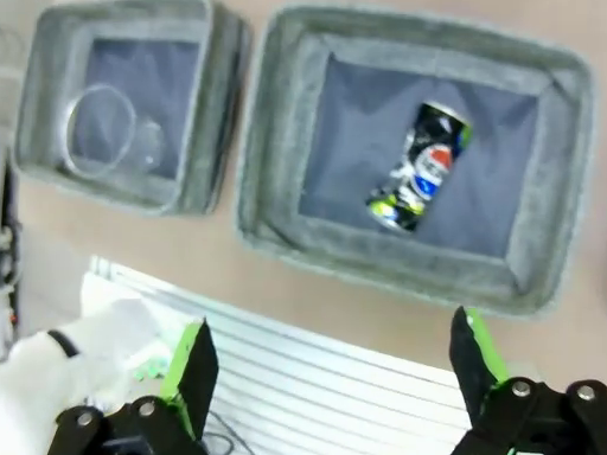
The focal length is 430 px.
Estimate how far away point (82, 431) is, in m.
0.082
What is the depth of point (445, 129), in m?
0.349
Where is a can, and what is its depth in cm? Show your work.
Position in the image: (421, 165)
Opposite edges: (386, 225), (452, 110)
Apparent size = √((452 - 386)² + (225 - 110)²) = 133 px
Actual size ≈ 11.3 cm
Depth = focal length · actual size / apparent size = 430 · 11.3 / 133 = 36.5 cm
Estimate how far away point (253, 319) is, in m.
0.620
